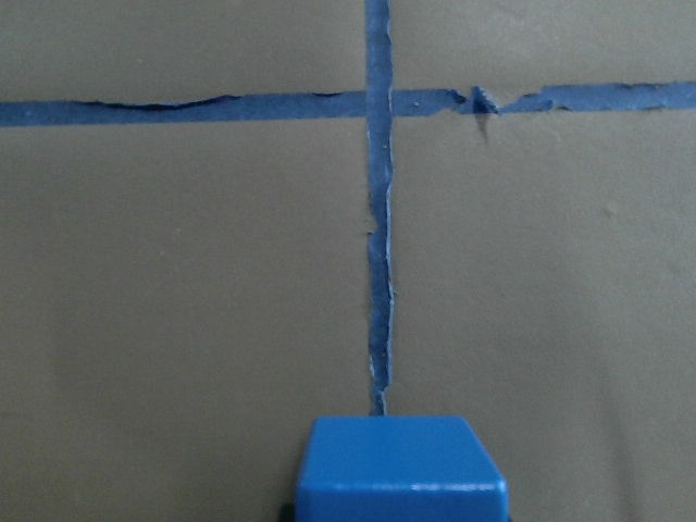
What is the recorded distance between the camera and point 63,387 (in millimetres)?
185

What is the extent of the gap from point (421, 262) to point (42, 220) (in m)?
0.143

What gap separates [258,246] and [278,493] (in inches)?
3.47

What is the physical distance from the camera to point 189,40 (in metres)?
0.192

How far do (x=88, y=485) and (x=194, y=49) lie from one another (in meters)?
0.166

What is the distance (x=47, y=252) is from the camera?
18.9 centimetres

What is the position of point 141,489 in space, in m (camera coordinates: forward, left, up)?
(0.180, 0.075, -0.083)

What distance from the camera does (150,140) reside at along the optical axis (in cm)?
19.0

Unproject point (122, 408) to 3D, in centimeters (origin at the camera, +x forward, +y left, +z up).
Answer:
(18.3, 8.3, -5.4)

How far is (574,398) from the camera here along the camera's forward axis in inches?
6.88

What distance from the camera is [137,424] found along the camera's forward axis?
182 mm

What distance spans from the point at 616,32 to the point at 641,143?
0.042m

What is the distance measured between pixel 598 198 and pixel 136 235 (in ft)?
0.554

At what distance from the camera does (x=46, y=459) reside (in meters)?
0.183

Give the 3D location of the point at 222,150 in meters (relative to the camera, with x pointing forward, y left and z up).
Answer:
(0.188, 0.047, 0.041)

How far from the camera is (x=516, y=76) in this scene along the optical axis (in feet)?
0.604

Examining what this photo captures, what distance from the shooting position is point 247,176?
18.7cm

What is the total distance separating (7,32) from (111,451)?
0.167 metres
